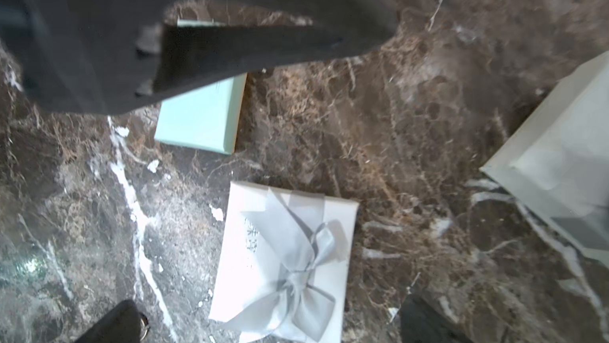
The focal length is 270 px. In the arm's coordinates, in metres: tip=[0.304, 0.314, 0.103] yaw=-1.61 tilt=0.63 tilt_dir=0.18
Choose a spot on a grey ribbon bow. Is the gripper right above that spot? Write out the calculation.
Grey ribbon bow: at (284, 264)
Spot straight below the gripper: (283, 275)
Gap right in the picture ~ 0.001 m
Gap up in the picture ~ 0.005 m
Picture right, in the arm's axes = (cos(yaw), sin(yaw)) = (cos(-1.61), sin(-1.61)) = (-0.039, -0.999)
Picture up, in the arm's axes = (-sin(yaw), cos(yaw)) = (0.999, -0.039)
Move = gap right * picture right + gap up * picture up = 0.001 * (-0.039, -0.999) + 0.005 * (0.999, -0.039) = (0.005, -0.001) m
Goal = tip + move = (0.304, 0.314) + (0.005, -0.001) = (0.309, 0.313) m
Length of the move = sqrt(0.005**2 + (-0.001)**2) = 0.005 m
Lined up (within 0.02 m)? 0.005 < 0.02, so yes
